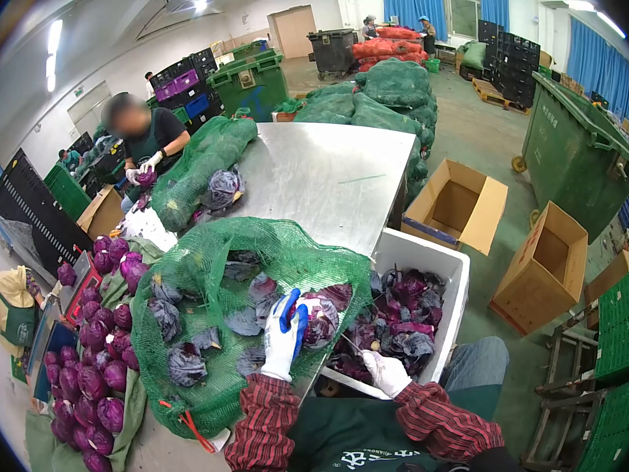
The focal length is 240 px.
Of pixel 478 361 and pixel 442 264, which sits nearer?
pixel 478 361

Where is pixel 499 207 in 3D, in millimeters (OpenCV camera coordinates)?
(910, -155, 933)

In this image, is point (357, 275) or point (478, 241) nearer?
point (357, 275)

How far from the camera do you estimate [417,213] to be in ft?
3.581

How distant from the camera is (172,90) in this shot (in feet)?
8.273

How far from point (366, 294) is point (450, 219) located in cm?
147.1

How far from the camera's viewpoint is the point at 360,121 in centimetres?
134.4

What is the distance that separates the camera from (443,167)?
4.062 ft

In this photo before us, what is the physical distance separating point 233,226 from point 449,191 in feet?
4.659

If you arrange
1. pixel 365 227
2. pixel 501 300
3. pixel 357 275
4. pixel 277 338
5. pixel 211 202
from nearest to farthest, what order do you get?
pixel 277 338, pixel 357 275, pixel 365 227, pixel 211 202, pixel 501 300

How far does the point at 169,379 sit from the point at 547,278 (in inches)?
60.52

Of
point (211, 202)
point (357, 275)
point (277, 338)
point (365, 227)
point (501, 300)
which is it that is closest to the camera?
point (277, 338)

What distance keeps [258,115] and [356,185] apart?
1977mm

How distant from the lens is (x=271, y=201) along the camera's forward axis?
820 millimetres

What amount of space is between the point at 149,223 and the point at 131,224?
0.626ft

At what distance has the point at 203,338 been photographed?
1.729ft

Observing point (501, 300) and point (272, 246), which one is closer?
point (272, 246)

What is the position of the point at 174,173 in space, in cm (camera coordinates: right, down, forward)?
(-74.0, -33.8, 109.6)

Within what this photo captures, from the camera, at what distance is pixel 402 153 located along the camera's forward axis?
0.885 metres

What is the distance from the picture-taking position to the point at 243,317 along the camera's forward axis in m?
0.556

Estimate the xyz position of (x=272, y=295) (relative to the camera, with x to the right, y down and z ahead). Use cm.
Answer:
(-9.8, 13.7, 54.8)

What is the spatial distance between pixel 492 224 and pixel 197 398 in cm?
127.6

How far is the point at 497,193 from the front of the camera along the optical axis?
98.9 cm
